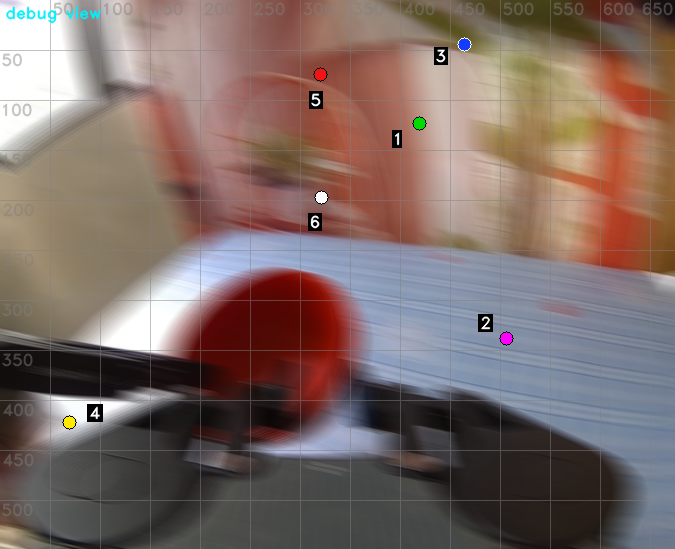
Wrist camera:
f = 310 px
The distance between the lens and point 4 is 30.4 centimeters.
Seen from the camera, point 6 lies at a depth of 63.9 centimeters.
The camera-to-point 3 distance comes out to 31.5 centimeters.
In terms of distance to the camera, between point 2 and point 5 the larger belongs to point 5.
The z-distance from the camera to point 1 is 44.0 centimeters.
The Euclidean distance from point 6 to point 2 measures 47.2 centimeters.
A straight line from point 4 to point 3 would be 77.7 centimeters long.
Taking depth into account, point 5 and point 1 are 19.8 centimeters apart.
